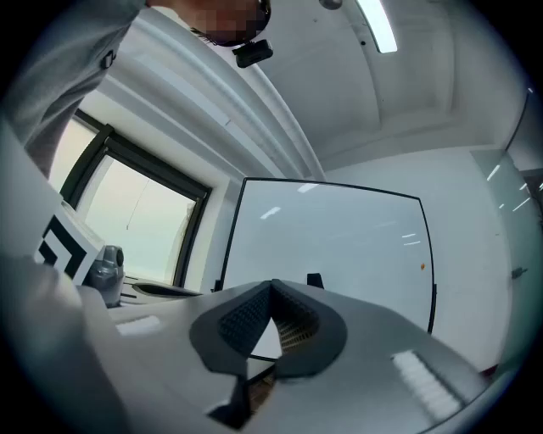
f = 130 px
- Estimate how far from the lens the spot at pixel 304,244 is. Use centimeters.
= 57.9
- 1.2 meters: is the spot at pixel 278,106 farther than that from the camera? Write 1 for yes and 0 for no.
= 0
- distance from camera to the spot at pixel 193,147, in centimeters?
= 68.5
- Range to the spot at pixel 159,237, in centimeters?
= 73.9
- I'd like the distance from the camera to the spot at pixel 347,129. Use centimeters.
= 168.5
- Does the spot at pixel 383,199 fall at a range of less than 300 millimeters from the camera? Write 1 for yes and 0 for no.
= 0
